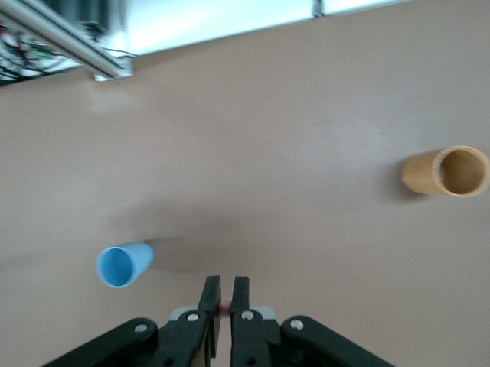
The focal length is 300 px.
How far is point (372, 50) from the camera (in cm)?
58.9
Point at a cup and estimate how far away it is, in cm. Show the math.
Location: (121, 263)
Endpoints: (96, 271), (152, 259)
Apparent size = √((152 - 96)² + (271 - 259)²) = 57 px
Real size ≈ 11.3 cm
Depth = focal length · real size / apparent size = 300 · 11.3 / 57 = 59.5 cm
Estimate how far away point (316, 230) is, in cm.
61.3
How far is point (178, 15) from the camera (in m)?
0.64
